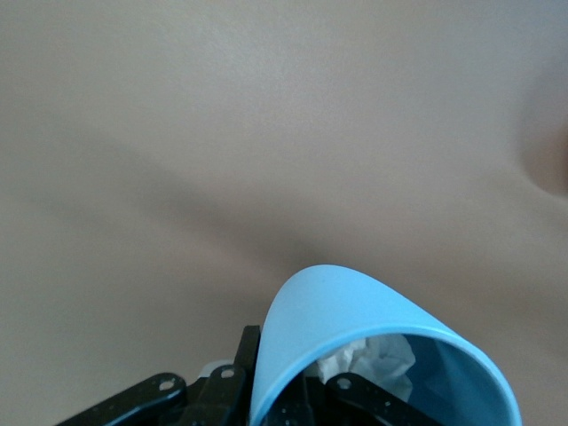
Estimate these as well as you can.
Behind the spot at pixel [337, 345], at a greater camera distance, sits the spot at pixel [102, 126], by 19.0 centimetres.
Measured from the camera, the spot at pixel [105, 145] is 29.2 centimetres away.
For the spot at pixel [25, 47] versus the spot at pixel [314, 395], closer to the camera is the spot at pixel [314, 395].
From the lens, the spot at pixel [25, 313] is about 32.2 centimetres away.
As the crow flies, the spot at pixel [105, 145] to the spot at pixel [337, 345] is 27.5 centimetres.
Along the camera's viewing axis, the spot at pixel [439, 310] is 33.9 centimetres out.
